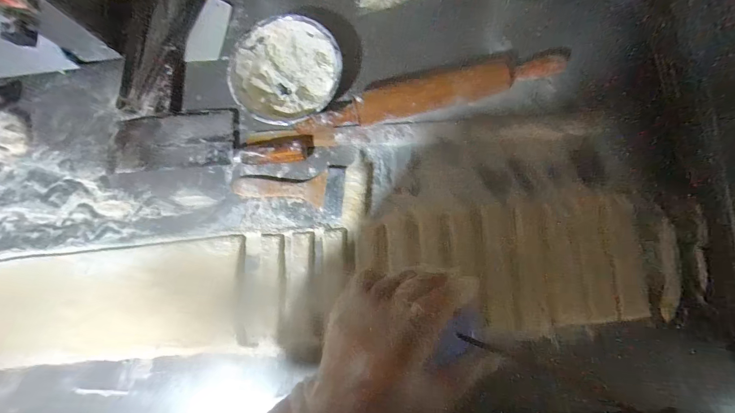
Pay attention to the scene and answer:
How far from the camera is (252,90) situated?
495 millimetres

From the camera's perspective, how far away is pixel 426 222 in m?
0.471

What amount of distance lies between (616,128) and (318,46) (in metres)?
0.419

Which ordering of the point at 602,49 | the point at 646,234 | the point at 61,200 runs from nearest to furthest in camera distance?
the point at 646,234, the point at 602,49, the point at 61,200

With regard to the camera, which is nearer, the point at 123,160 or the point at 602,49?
the point at 602,49

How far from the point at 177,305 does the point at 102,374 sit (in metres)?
0.136

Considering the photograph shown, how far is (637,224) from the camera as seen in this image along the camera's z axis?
1.273 feet

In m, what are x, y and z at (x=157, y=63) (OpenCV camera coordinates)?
(-0.331, -0.226, 0.527)

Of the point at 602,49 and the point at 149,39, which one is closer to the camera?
the point at 602,49

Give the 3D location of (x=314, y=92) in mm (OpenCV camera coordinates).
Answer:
(-79, -169, 496)

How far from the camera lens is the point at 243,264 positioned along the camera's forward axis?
47.3 centimetres

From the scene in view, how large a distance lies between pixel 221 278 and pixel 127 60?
1.162 ft

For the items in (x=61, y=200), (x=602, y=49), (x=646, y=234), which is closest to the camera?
(x=646, y=234)

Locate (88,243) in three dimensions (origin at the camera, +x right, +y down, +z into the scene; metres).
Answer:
(-0.409, 0.055, 0.490)

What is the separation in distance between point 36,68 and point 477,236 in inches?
26.80

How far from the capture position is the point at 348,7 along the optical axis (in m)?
0.530

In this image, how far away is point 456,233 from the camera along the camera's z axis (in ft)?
1.510

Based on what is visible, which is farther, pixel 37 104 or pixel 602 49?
pixel 37 104

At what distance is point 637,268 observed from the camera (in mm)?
376

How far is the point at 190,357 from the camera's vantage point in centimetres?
46.5

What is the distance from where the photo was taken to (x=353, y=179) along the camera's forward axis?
1.551ft

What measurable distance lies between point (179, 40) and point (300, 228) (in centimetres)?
36.8

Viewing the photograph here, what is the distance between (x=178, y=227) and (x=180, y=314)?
0.401 feet
